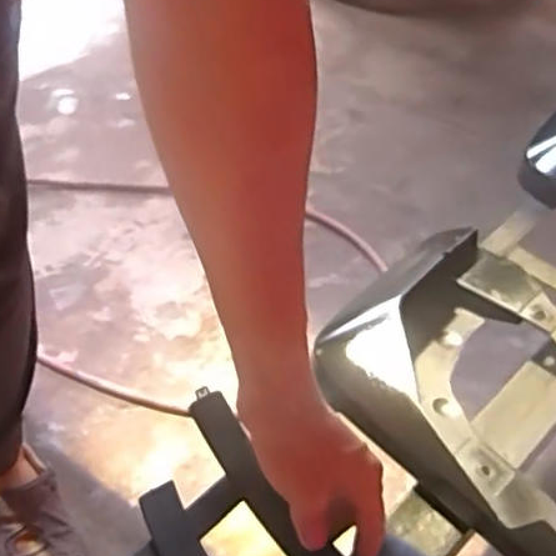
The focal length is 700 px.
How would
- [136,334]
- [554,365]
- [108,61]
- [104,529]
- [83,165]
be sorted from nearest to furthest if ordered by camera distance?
[554,365]
[104,529]
[136,334]
[83,165]
[108,61]

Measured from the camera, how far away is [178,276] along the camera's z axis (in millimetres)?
1148

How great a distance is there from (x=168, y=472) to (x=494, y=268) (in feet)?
1.622

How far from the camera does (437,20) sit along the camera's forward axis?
1.614 metres

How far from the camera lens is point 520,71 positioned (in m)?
1.621

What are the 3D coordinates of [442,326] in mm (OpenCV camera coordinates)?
(143, 44, 638)

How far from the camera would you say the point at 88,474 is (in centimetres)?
88.1

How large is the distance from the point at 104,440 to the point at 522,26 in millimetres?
1347

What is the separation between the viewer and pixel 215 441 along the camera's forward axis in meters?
0.532

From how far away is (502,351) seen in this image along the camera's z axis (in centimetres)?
111.9

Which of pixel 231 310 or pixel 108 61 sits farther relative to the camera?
pixel 108 61

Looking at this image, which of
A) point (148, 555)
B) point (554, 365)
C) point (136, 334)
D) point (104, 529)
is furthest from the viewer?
point (136, 334)

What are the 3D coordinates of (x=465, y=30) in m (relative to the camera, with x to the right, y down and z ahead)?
(0.398, -0.531, 1.631)

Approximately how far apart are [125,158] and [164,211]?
0.162 m

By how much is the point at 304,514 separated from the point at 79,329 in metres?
0.660

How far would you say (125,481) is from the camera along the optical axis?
88.5cm

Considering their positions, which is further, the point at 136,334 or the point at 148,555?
the point at 136,334

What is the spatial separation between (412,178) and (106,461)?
0.793 meters

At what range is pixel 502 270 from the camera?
666 millimetres

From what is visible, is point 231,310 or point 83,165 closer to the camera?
point 231,310

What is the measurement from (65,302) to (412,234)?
620 mm

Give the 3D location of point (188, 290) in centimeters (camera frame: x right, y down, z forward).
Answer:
(-14.7, 2.1, 113.1)

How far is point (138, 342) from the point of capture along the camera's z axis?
1053mm
